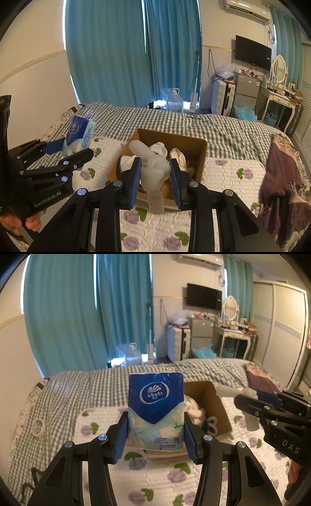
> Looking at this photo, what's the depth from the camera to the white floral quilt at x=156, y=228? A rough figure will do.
roughly 23 cm
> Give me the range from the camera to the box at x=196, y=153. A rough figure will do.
roughly 35 cm
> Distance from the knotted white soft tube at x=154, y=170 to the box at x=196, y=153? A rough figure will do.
roughly 28 cm
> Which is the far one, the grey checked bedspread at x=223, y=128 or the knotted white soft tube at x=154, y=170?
the grey checked bedspread
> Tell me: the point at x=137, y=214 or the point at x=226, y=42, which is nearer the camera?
the point at x=137, y=214
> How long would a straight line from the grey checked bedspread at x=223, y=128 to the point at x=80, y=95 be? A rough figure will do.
roughly 103 cm
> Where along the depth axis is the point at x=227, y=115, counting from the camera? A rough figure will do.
roughly 157 cm
